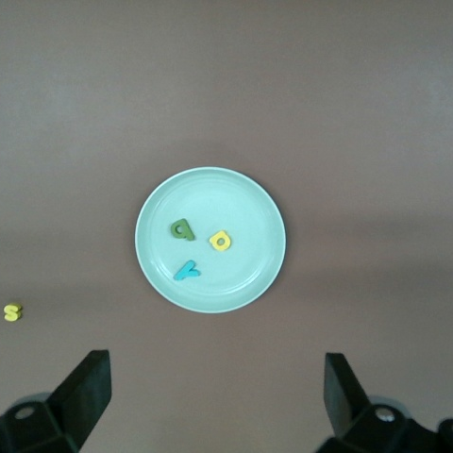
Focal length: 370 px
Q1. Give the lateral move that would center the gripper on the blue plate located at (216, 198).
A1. Left 0.9 in

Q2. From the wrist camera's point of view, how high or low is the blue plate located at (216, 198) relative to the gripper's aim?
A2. Up 2.4 in

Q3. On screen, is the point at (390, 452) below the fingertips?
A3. Yes

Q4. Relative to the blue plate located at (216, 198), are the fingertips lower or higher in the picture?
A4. Lower

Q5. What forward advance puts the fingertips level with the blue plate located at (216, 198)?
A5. 13.2 in

